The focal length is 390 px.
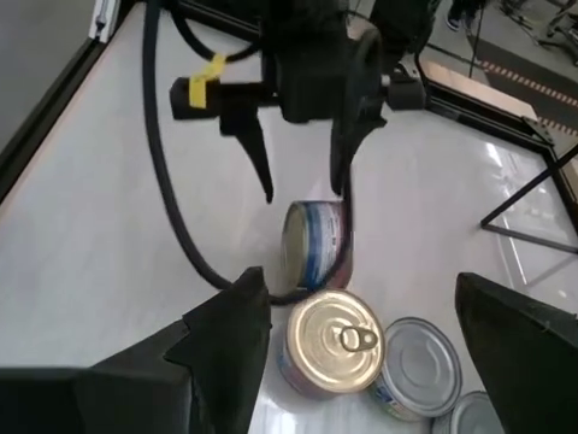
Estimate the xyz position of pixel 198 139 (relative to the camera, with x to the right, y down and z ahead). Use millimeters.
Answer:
(-100, -86, 445)

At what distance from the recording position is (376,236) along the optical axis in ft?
1.463

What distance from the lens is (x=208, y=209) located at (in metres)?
0.397

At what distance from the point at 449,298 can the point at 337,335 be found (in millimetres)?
185

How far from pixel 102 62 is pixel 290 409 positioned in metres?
0.423

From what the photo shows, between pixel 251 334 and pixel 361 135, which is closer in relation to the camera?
pixel 251 334

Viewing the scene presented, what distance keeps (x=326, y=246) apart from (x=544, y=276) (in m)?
0.376

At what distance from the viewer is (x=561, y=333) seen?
0.062m

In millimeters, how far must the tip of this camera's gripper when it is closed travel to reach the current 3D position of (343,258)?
233

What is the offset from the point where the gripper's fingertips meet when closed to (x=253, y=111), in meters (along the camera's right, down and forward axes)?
(-0.047, -0.092, 0.166)

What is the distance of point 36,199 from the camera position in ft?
1.145

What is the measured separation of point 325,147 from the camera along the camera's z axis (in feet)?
1.667

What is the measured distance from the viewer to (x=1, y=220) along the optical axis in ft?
1.085

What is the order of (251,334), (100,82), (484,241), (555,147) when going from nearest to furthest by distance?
(251,334), (100,82), (484,241), (555,147)

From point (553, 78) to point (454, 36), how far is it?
1139 millimetres

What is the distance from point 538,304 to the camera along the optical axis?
0.076 m

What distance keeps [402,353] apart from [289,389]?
10.3 centimetres

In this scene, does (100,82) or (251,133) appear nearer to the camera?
(251,133)

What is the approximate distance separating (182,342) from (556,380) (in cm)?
6.4

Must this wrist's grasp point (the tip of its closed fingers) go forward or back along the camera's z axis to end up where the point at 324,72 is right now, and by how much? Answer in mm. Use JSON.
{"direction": "forward", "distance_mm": 111}

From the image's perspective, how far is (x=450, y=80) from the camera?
71.7cm

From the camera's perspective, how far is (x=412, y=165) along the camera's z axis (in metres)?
0.547

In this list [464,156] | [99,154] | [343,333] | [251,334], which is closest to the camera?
[251,334]

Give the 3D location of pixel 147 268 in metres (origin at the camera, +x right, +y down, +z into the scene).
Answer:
(-0.119, 0.044, 0.344)

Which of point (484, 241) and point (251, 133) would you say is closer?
point (251, 133)

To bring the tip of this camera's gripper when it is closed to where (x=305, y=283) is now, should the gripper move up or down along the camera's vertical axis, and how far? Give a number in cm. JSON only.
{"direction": "down", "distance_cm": 3.9}

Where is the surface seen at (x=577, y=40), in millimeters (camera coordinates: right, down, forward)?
(3192, -1962, 3926)
